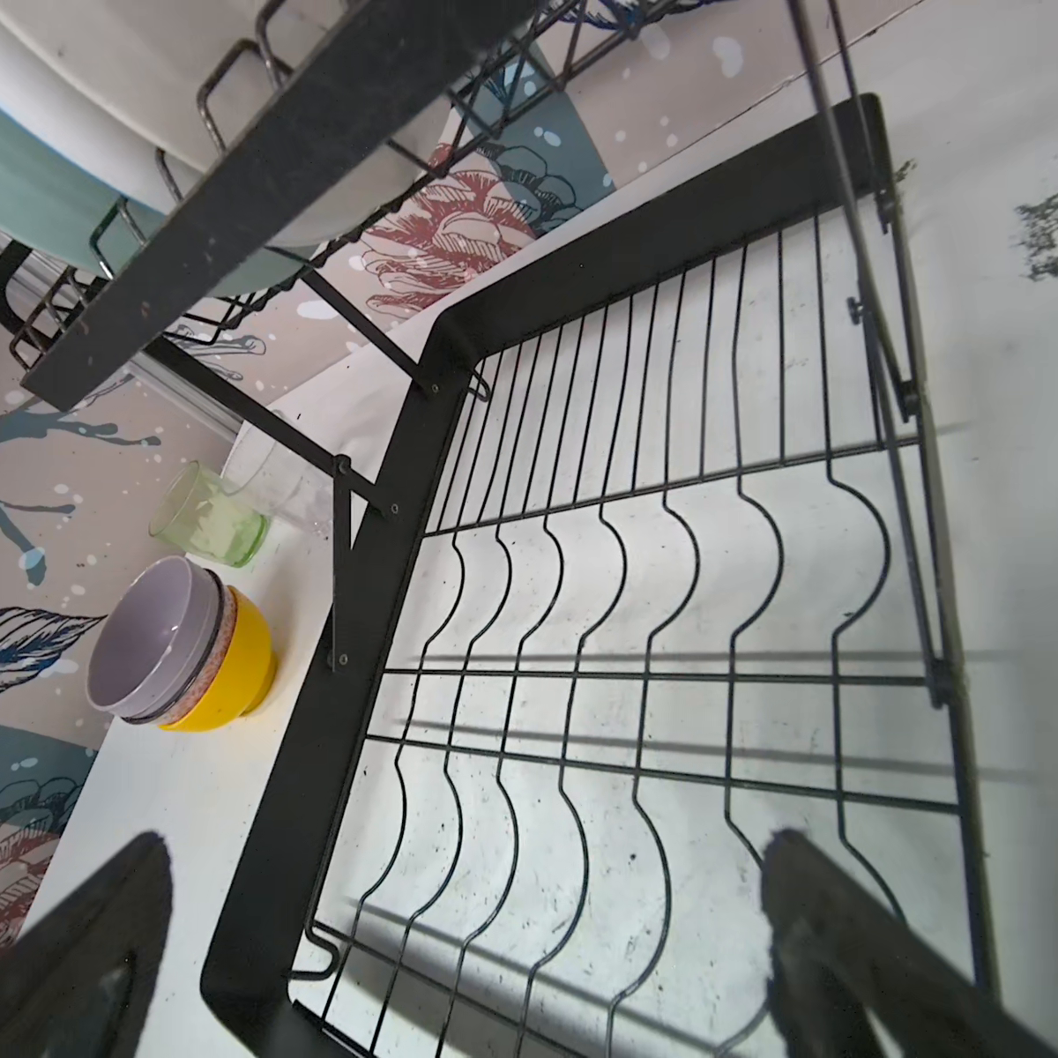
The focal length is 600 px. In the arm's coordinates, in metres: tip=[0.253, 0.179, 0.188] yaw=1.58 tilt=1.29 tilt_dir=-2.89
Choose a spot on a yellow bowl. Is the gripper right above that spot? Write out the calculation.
Yellow bowl: at (238, 681)
Where the gripper would land: (799, 970)
Offset right in the picture ≈ -0.328 m
Offset up in the picture ≈ 0.192 m
Picture right, in the arm's axes = (cos(yaw), sin(yaw)) = (cos(1.58), sin(1.58)) = (-0.009, 1.000)
Picture up, in the arm's axes = (-sin(yaw), cos(yaw)) = (-1.000, -0.009)
Move = offset right · picture right + offset up · picture up = -0.328 · (-0.009, 1.000) + 0.192 · (-1.000, -0.009) = (-0.189, -0.330) m
Goal = tip + move = (0.253, 0.179) + (-0.189, -0.330) = (0.064, -0.151) m
Length of the move = √((-0.189)² + (-0.330)²) = 0.380 m
Lined up (within 0.02 m)? 0.380 ≥ 0.02, so no
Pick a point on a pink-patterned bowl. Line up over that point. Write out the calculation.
Pink-patterned bowl: at (222, 631)
Where the gripper would land: (799, 970)
Offset right in the picture ≈ -0.308 m
Offset up in the picture ≈ 0.210 m
Picture right, in the arm's axes = (cos(yaw), sin(yaw)) = (cos(1.58), sin(1.58)) = (-0.009, 1.000)
Picture up, in the arm's axes = (-sin(yaw), cos(yaw)) = (-1.000, -0.009)
Move = offset right · picture right + offset up · picture up = -0.308 · (-0.009, 1.000) + 0.210 · (-1.000, -0.009) = (-0.207, -0.310) m
Goal = tip + move = (0.253, 0.179) + (-0.207, -0.310) = (0.046, -0.131) m
Length of the move = √((-0.207)² + (-0.310)²) = 0.373 m
Lined up already (within 0.02 m)? 0.373 ≥ 0.02, so no
